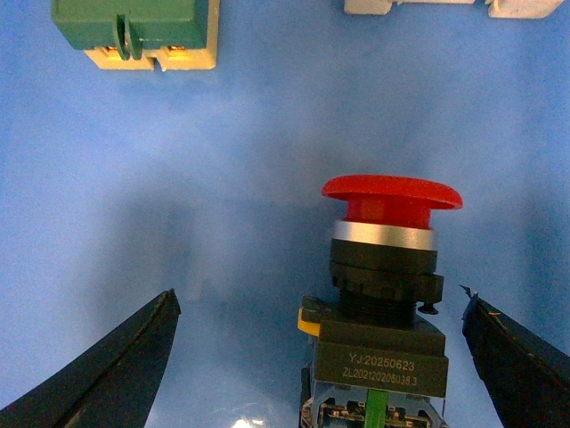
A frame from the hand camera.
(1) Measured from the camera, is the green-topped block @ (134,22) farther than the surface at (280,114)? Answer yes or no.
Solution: No
